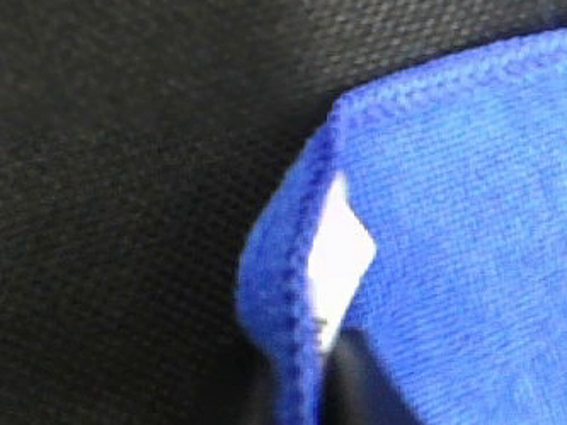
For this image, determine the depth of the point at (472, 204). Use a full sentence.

The distance between the lens and the point at (472, 204) is 12.4 centimeters.

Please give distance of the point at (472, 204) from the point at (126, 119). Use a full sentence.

The Euclidean distance from the point at (472, 204) to the point at (126, 119) measures 5.1 centimeters.

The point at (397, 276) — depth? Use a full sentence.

In this image, the depth of the point at (397, 276) is roughly 12.2 centimeters.

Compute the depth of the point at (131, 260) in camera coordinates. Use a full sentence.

The distance between the camera and the point at (131, 260) comes out to 11.6 centimeters.

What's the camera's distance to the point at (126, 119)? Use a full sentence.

Relative to the camera, the point at (126, 119) sits at a depth of 11.3 centimeters.

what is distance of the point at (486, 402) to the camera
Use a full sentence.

The point at (486, 402) appears at a camera distance of 12.7 centimeters.

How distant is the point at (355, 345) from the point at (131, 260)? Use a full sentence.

Going straight from the point at (131, 260) to the point at (355, 345) covers 3.2 centimeters.

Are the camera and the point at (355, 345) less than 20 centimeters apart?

Yes

